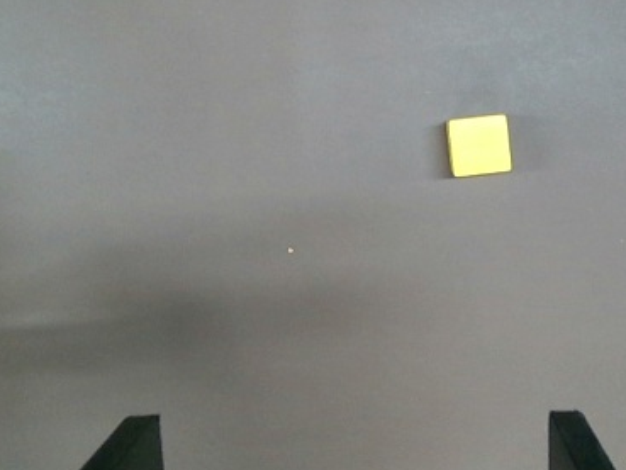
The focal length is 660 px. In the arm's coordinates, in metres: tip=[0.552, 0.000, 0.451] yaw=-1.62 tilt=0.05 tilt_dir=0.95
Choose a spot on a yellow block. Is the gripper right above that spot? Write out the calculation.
Yellow block: pixel (480, 150)
Where the gripper would land: (405, 207)
Offset right in the image ≈ 0.067 m
Offset up in the image ≈ 0.053 m
Image right, in the arm's axes = (cos(yaw), sin(yaw)) = (cos(-1.62), sin(-1.62)) = (-0.049, -0.999)
Image up, in the arm's axes = (-sin(yaw), cos(yaw)) = (0.999, -0.049)
Move = offset right * image right + offset up * image up = 0.067 * (-0.049, -0.999) + 0.053 * (0.999, -0.049) = (0.050, -0.070) m
Goal = tip + move = (0.552, 0.000) + (0.050, -0.070) = (0.602, -0.070) m
Length of the move = sqrt(0.050^2 + (-0.070)^2) = 0.086 m
Lined up (within 0.02 m)? 0.086 >= 0.02, so no
